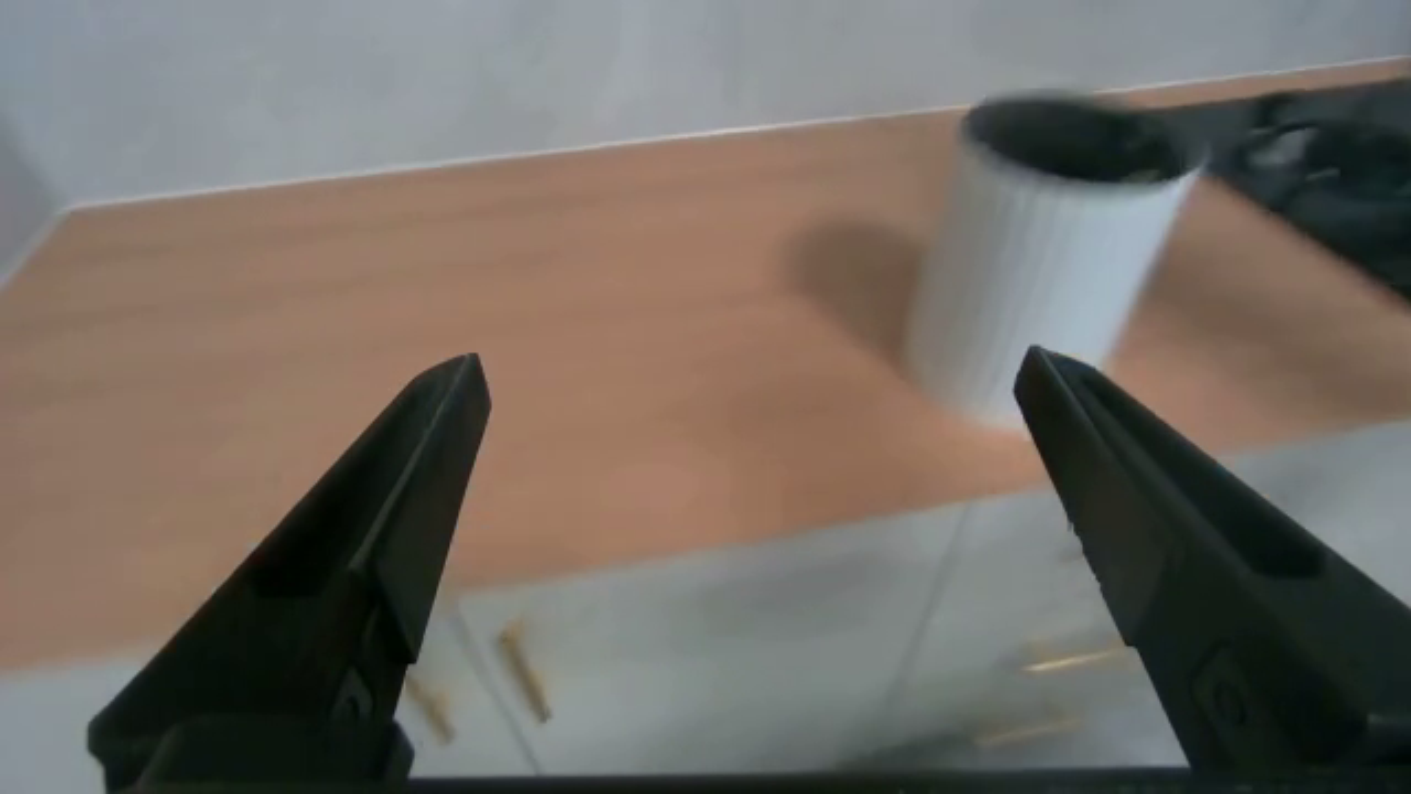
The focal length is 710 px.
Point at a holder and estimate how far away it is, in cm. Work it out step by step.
Location: (1026, 279)
Endpoints: (955, 405), (1102, 106)
Span in the image = sqrt((1102 - 955)^2 + (405 - 106)^2) = 333 px
True span: about 22.9 cm
Distance = focal length * true span / span in the image = 710 * 22.9 / 333 = 48.8 cm
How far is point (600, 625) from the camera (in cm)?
54.8
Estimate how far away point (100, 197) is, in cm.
81.9
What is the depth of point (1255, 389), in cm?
57.5
